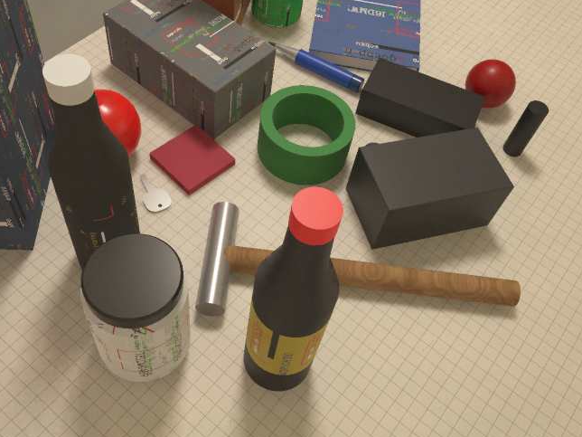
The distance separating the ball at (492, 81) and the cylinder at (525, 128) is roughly 0.072m.
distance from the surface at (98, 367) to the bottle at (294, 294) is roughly 0.220m
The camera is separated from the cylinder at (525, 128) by 0.677m.
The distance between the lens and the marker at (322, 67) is 0.740m.
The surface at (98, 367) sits 0.520m from the camera.
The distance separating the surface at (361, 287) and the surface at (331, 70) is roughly 0.287m.
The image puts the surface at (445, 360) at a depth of 0.563m.
